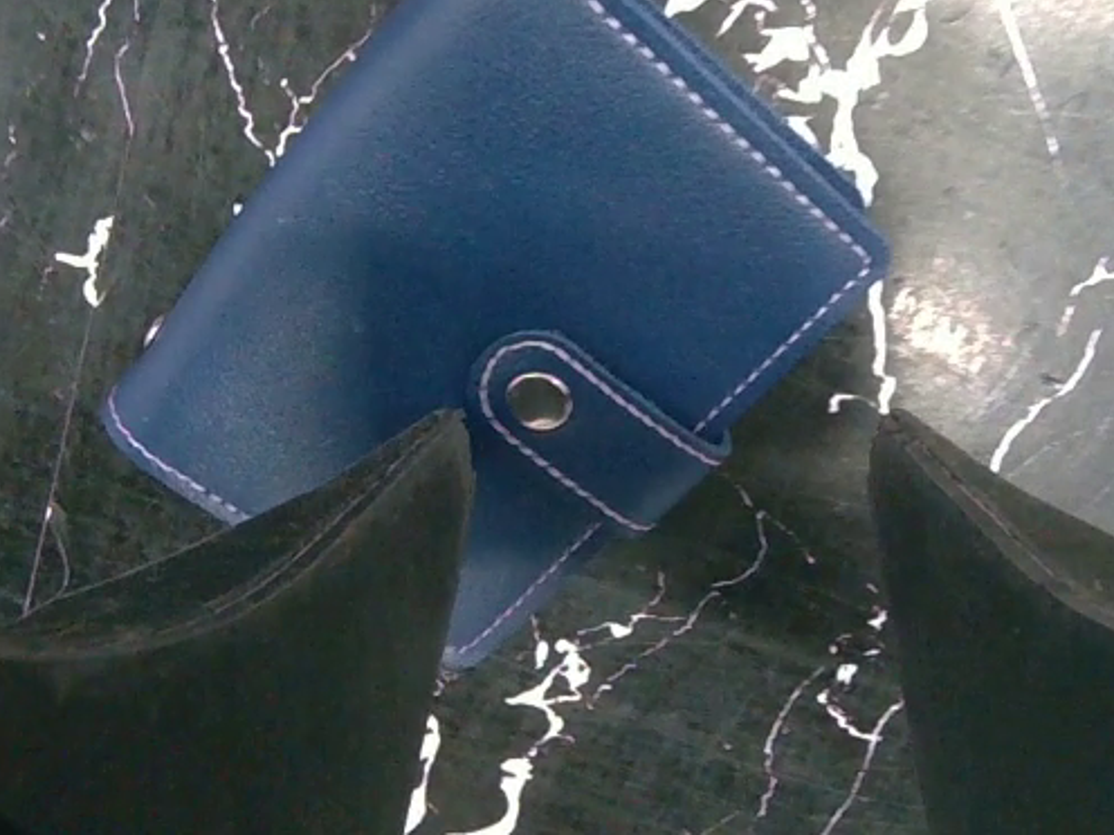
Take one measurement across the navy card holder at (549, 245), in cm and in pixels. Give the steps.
Actual size ≈ 7.8 cm
Opposite edges: (290, 145), (708, 471)
Apparent size = √((708 − 290)² + (471 − 145)²) = 530 px
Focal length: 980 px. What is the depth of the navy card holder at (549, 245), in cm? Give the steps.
Depth = focal length × actual size / apparent size = 980 × 7.8 / 530 = 14.4 cm
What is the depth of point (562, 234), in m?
0.14
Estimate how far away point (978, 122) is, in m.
0.15
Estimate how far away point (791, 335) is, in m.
0.15
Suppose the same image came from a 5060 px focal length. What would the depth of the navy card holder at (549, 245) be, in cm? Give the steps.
Depth = focal length × actual size / apparent size = 5060 × 7.8 / 530 = 74.5 cm
